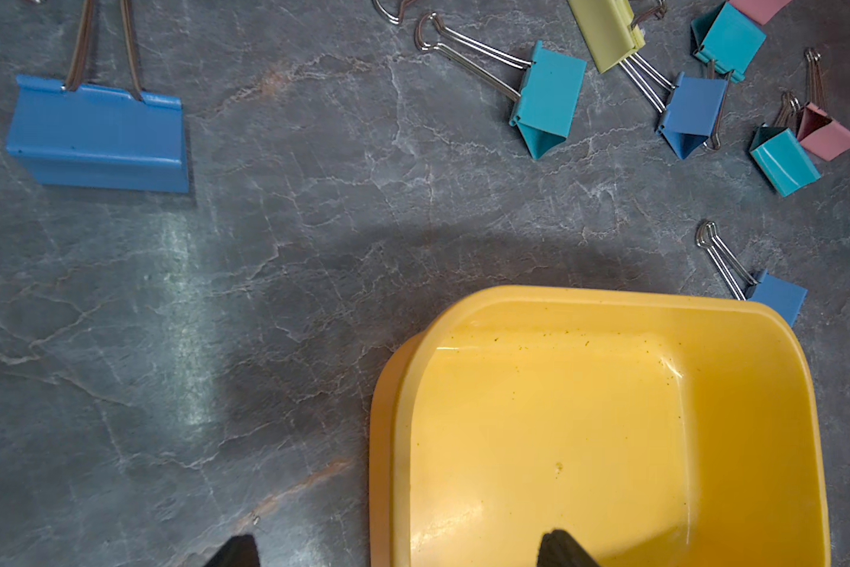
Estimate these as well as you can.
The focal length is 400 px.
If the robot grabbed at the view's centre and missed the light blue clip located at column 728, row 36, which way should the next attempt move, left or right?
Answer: right
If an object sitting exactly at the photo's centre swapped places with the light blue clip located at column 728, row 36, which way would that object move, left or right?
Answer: right
